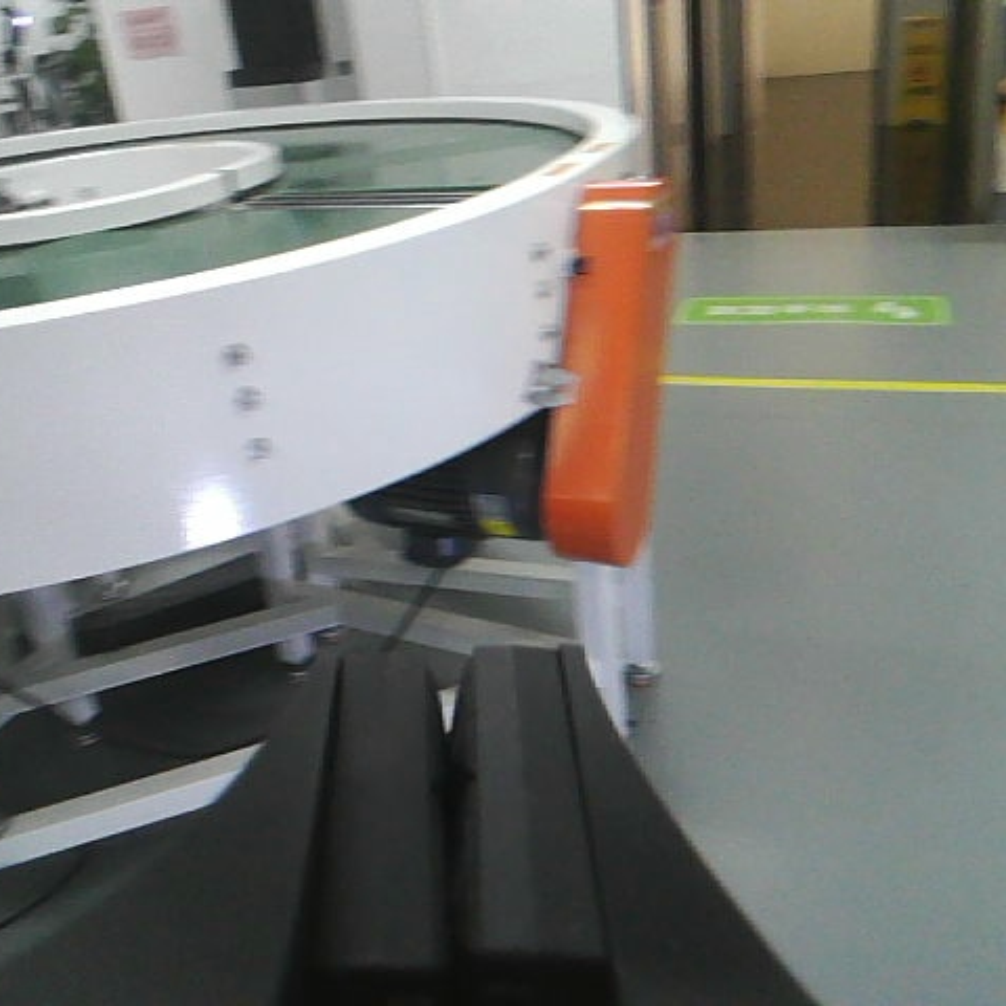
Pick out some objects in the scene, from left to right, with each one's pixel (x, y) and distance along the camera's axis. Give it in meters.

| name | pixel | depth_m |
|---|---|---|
| black electric motor | [493, 489] | 1.165 |
| orange plastic guard | [600, 478] | 1.096 |

